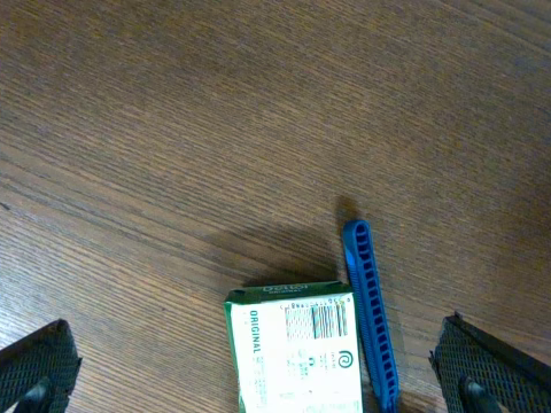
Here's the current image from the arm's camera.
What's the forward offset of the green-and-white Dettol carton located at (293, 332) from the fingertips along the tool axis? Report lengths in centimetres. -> 4.6 centimeters
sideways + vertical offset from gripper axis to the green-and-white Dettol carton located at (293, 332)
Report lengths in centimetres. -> 1.5 centimeters right, 4.3 centimeters down
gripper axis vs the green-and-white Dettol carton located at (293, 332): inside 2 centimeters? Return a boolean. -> false
